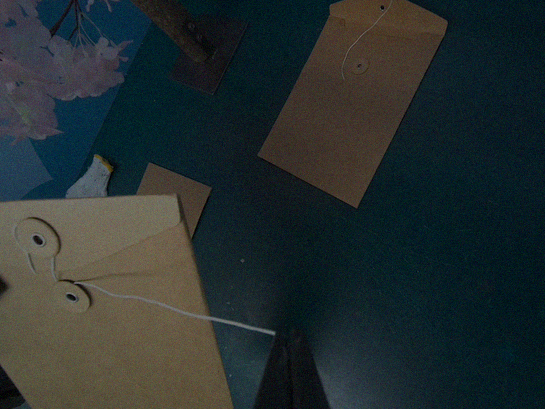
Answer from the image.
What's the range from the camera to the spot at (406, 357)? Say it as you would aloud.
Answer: Twenty-eight centimetres
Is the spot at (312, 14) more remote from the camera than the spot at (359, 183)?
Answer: Yes
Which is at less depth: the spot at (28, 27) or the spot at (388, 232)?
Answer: The spot at (28, 27)
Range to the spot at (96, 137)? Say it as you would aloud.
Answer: Sixty-seven centimetres
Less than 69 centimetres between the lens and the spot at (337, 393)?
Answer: Yes
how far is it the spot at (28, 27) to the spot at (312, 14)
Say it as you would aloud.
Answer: Thirty-seven centimetres
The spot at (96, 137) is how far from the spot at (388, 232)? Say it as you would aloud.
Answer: Seventy centimetres
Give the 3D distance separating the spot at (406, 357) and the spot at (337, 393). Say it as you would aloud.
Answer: Nine centimetres
